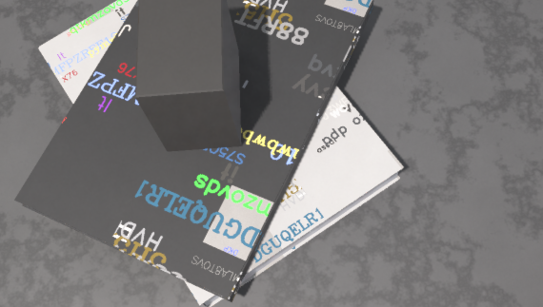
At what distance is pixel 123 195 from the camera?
1.373 ft

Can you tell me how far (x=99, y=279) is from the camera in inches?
17.05

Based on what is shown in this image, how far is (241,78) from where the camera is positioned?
445 millimetres

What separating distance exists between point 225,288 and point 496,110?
227 mm

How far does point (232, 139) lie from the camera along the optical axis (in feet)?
1.356

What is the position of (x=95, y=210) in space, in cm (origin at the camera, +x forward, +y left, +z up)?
(41.6, 11.3, -3.7)

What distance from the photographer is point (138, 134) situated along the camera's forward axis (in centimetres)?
43.5

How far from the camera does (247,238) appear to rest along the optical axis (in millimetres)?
401

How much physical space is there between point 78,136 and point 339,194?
7.03 inches

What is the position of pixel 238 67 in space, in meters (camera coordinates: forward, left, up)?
(0.443, 0.022, 0.058)

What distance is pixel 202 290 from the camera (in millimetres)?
403

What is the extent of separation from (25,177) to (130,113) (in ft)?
0.315

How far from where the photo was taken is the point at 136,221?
1.347 feet

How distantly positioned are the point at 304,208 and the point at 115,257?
5.23 inches

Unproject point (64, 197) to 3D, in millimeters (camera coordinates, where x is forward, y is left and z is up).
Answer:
(421, 134, -28)

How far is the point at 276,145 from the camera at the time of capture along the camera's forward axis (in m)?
0.423
